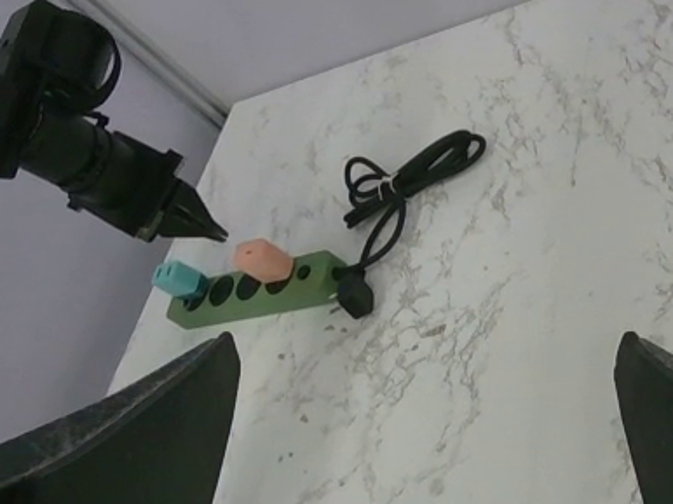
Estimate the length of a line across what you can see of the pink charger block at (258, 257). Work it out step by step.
Real size ≈ 5.8 cm
Opposite edges: (237, 245), (288, 275)
Size in pixels = √((288 - 237)² + (275 - 245)²) = 59 px
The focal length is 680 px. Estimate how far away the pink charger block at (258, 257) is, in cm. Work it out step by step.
Depth = focal length · real size / size in pixels = 680 · 5.8 / 59 = 66.8 cm
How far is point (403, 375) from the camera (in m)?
0.585
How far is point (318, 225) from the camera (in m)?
0.761
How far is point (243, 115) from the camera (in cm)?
100.0
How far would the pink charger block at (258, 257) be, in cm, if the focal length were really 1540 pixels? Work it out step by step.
Depth = focal length · real size / size in pixels = 1540 · 5.8 / 59 = 151.4 cm
